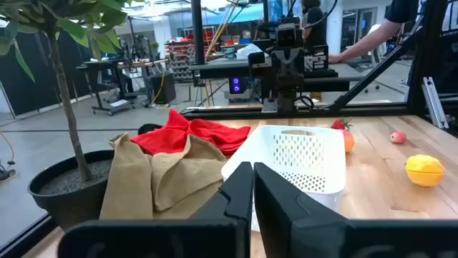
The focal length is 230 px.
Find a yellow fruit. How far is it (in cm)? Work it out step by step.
Pixel: (425, 170)
Edge pixels: (425, 155), (425, 186)
Apparent size = 186 - 155 = 31 px
Actual size ~ 5.0 cm
Distance = focal length * actual size / apparent size = 230 * 5.0 / 31 = 37.1 cm
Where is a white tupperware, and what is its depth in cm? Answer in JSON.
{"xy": [304, 161], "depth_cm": 40.4}
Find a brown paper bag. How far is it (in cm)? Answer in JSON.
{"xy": [161, 178], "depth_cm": 32.3}
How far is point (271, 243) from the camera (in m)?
0.075
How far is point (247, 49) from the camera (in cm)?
120.9
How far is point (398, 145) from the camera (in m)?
0.500
